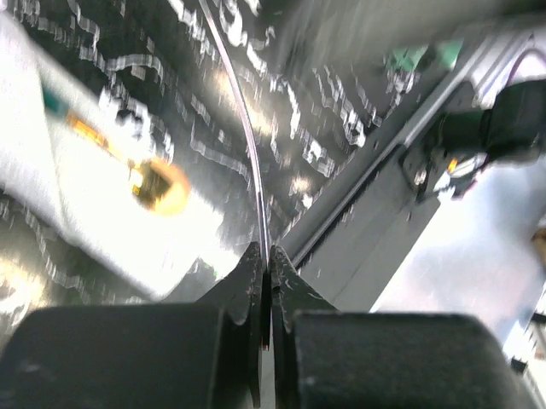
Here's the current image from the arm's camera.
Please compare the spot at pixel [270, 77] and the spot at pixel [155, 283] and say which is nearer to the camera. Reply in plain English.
The spot at pixel [155, 283] is nearer the lens.
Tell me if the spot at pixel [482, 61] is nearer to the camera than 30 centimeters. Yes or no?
No.
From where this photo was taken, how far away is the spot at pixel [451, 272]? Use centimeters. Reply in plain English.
Roughly 50.6 centimeters.
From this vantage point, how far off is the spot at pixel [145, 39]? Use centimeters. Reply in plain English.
Depth: 26.6 centimeters.
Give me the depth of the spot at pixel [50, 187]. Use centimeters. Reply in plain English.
Estimated at 21.3 centimeters.
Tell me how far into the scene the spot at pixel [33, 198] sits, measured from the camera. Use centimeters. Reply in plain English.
Roughly 21.4 centimeters from the viewpoint.
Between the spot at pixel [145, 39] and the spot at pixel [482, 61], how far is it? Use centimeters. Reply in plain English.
50.0 centimeters or so.
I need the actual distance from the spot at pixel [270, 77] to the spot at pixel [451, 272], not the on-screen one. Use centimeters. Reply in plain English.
About 40.0 centimeters.
